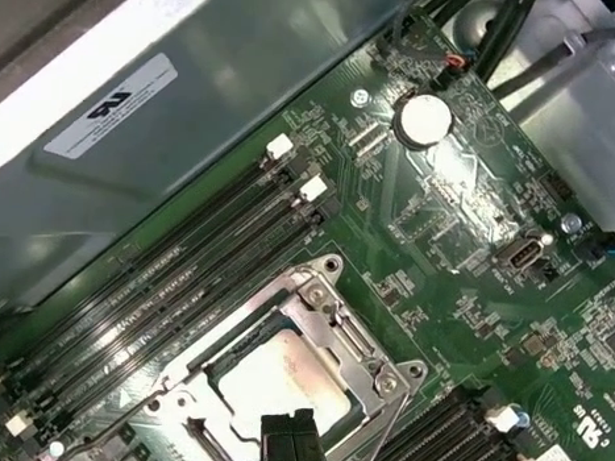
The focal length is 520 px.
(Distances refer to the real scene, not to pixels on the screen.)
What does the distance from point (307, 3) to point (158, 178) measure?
0.081 meters

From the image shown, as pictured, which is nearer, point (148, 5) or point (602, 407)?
point (148, 5)

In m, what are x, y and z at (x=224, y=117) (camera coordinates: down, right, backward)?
(-0.038, -0.028, -0.174)

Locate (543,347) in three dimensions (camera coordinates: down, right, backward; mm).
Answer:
(47, 95, -220)

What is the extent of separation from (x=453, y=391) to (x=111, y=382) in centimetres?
14.1

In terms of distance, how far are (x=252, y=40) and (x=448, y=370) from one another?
0.157 m

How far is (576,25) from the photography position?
0.795 feet

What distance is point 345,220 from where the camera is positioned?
21.8cm

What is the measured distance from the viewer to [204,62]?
11.8 centimetres

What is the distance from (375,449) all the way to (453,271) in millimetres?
79

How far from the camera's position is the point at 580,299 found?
225 millimetres

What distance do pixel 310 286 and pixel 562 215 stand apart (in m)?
0.108

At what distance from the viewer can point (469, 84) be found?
0.728 feet

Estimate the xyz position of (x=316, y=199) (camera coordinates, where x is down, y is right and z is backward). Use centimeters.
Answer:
(-1.2, 0.3, -21.2)

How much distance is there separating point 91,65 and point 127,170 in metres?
0.084

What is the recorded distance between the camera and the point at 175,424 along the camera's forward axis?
21.2 centimetres

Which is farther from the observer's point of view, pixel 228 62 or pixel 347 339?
pixel 347 339

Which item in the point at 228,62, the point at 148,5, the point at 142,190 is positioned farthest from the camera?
the point at 142,190

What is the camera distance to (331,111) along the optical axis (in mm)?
218

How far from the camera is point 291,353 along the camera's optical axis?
0.208 meters

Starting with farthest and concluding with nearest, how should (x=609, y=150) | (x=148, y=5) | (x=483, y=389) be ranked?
(x=609, y=150) → (x=483, y=389) → (x=148, y=5)

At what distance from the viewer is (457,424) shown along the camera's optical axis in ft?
0.711

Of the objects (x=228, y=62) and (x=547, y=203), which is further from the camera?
(x=547, y=203)
